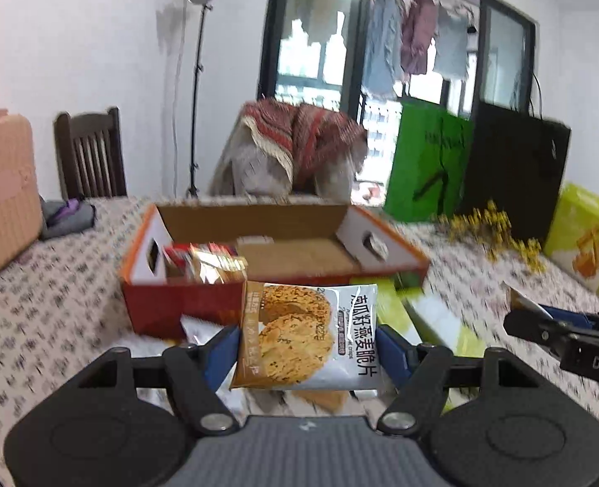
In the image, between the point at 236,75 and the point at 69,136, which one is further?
the point at 236,75

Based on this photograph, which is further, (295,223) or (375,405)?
(295,223)

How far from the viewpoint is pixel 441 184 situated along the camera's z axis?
663mm

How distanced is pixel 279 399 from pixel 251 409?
0.083ft

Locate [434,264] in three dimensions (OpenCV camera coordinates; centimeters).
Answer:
(22.8, 3.5, 49.5)

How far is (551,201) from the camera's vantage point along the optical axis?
0.56 meters

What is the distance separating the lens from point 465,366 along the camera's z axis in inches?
3.32

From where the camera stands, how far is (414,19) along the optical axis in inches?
86.25

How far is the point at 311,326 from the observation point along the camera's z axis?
0.463 ft

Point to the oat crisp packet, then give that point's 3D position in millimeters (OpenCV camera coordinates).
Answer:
(308, 335), at (4, 42, 138)

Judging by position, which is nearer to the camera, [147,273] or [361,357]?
[361,357]

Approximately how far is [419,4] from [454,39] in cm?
52.5

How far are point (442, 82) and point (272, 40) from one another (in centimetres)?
286.8

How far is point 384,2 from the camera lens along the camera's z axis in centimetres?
208.8

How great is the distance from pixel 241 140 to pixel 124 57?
0.67 metres

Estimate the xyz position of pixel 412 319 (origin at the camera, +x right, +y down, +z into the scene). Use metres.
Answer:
(0.117, 0.078, 0.302)

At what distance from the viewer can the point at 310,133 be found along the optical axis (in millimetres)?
1139

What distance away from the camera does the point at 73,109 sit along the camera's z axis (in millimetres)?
709
